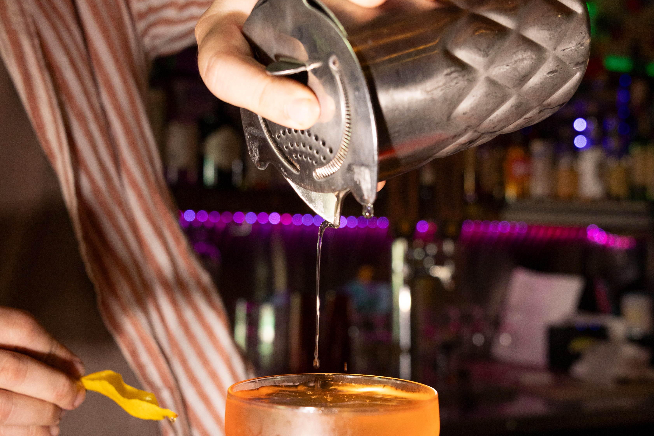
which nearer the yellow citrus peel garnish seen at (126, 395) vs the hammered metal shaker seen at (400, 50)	The hammered metal shaker.
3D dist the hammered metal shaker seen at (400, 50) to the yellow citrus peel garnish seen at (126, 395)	217 mm.
